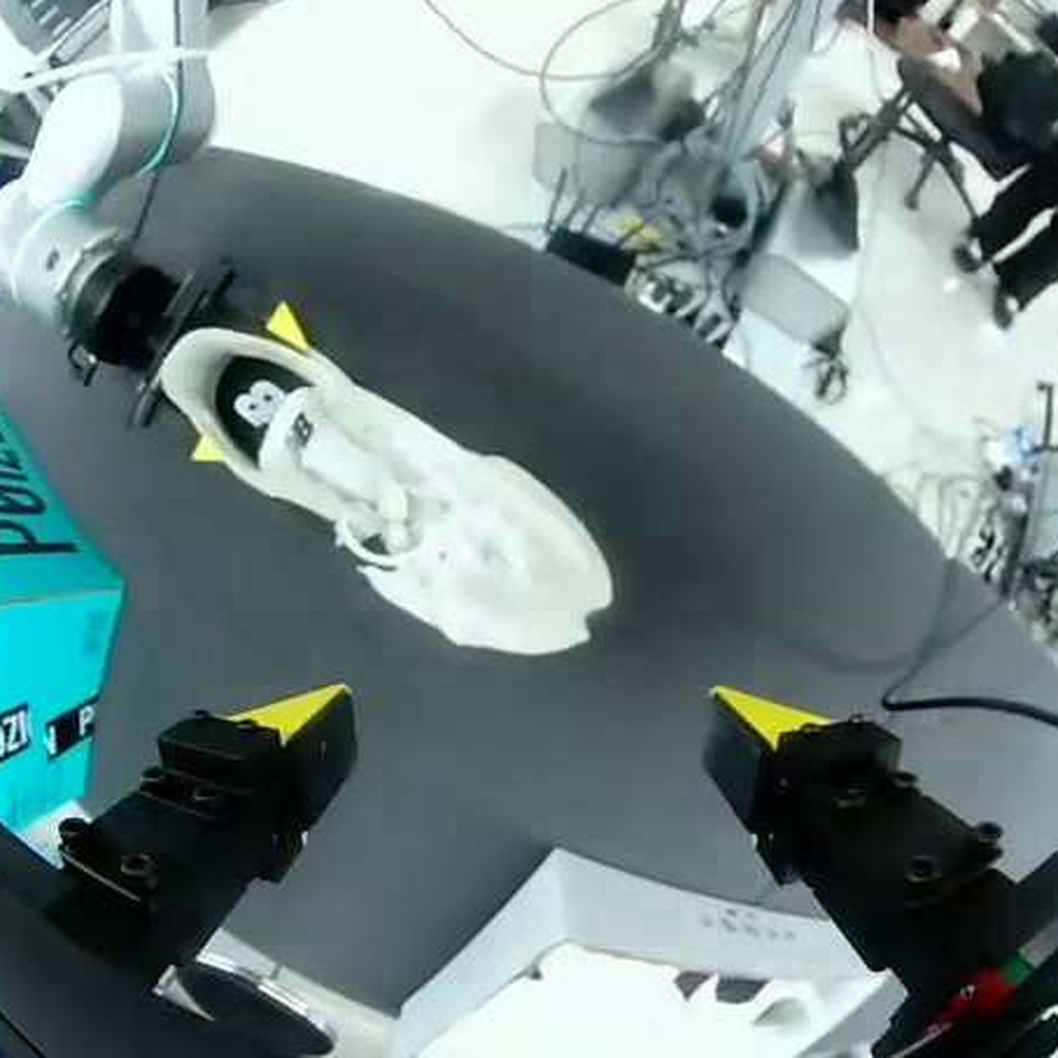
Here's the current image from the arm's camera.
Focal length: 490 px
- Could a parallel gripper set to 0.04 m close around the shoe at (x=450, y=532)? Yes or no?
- No.
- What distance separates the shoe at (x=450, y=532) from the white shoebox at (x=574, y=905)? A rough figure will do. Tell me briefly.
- ~0.25 m
